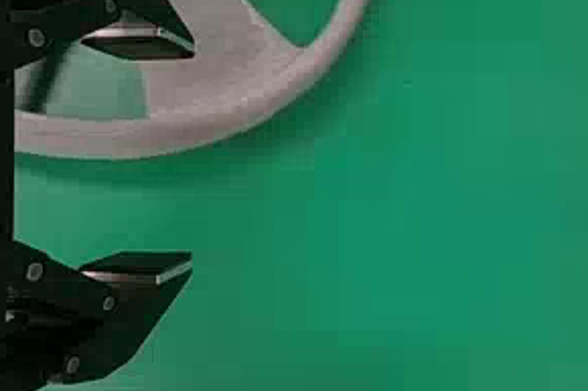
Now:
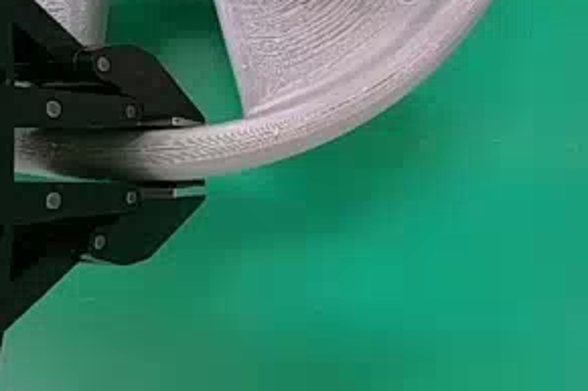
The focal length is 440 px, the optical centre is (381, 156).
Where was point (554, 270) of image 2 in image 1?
[547, 205]
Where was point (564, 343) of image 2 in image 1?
[559, 271]
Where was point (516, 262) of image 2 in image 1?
[510, 197]
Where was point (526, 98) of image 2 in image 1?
[514, 49]
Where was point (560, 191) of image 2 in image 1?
[551, 134]
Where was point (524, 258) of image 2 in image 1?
[517, 193]
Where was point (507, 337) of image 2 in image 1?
[504, 263]
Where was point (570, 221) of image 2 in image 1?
[561, 161]
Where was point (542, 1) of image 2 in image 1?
out of view
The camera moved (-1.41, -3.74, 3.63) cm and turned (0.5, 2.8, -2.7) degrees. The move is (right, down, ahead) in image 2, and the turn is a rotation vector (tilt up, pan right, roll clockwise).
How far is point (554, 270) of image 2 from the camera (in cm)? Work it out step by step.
Same point in image 1: (547, 205)
Lens distortion: small
With the camera's turn undone = (547, 205) rotated by (-0.5, -2.8, 2.7) degrees = (521, 215)
Parallax in y = 215 − 270 = -55 px
Pixels from centre = 215 − 156 = 59 px
Depth = (focal length × move down − pixels from centre × move ahead) / parallax = (440 × (-3.74) − 59 × 3.63) / (-55) = (-1645.6 − 214.17) / (-55) = -1859.77 / (-55) = 33.8 cm
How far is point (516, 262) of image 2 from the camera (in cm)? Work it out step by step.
Same point in image 1: (510, 197)
Lens distortion: small
With the camera's turn undone = (510, 197) rotated by (-0.5, -2.8, 2.7) degrees = (485, 206)
Parallax in y = 206 − 262 = -56 px
Pixels from centre = 206 − 156 = 50 px
Depth = (focal length × move down − pixels from centre × move ahead) / parallax = (440 × (-3.74) − 50 × 3.63) / (-56) = (-1645.6 − 181.5) / (-56) = -1827.1 / (-56) = 32.6 cm
